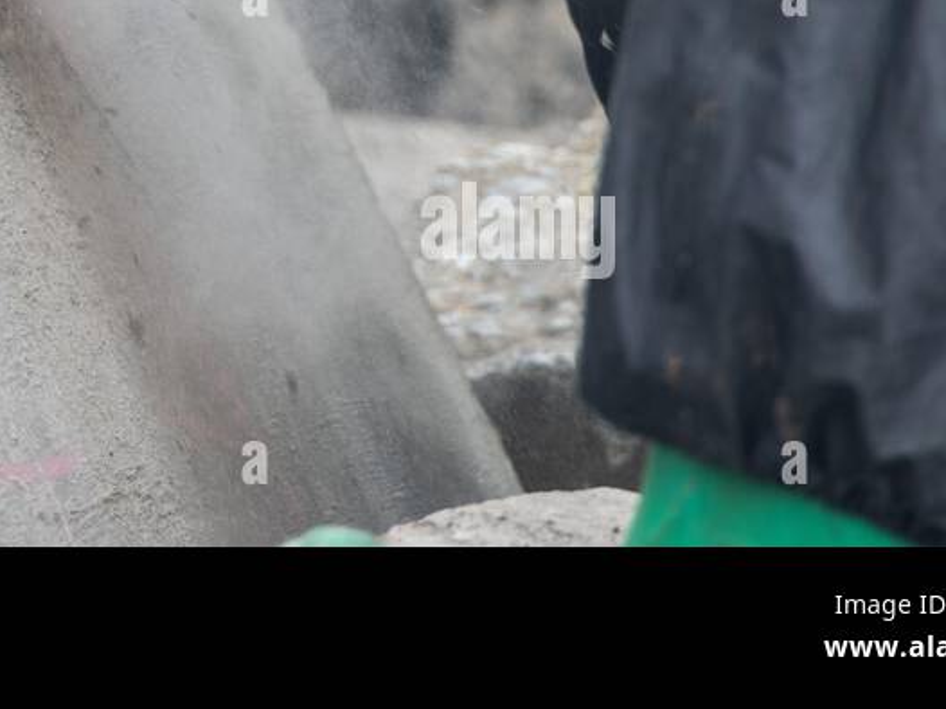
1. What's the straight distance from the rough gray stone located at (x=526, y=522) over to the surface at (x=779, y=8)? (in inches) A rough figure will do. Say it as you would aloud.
fifteen inches
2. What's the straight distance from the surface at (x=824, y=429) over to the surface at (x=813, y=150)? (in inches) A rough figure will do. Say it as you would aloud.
three inches
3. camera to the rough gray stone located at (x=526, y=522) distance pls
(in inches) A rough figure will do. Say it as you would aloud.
fifty-six inches
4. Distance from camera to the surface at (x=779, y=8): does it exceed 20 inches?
yep
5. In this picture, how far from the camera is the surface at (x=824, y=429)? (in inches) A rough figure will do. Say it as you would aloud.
forty-four inches
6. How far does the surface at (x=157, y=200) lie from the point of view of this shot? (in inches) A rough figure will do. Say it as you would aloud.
sixty-two inches
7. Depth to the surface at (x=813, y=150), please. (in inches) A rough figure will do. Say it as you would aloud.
forty-four inches
